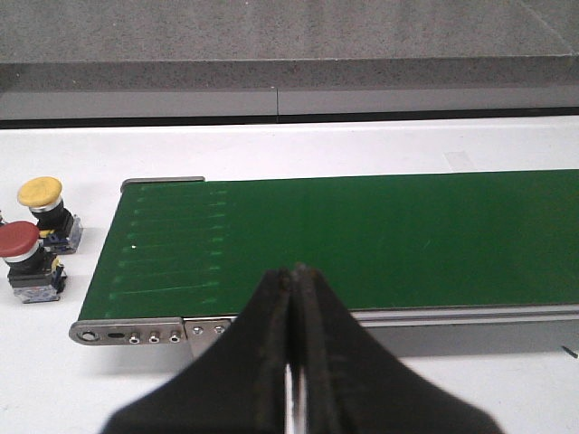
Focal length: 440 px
What's the camera depth reading for the spot at column 242, row 355? Answer in a sentence. In this image, the depth of the spot at column 242, row 355 is roughly 7.5 cm.
How far from the yellow button near column 42, row 192 is the red button near column 19, row 241? Answer in a sentence. The segment joining the red button near column 19, row 241 and the yellow button near column 42, row 192 has a length of 6.0 cm.
Is the spot at column 274, row 41 farther from the camera than the yellow button near column 42, row 192, or is it the other way around? Answer in a sentence. As for the spot at column 274, row 41 and the yellow button near column 42, row 192, the farther away is the spot at column 274, row 41.
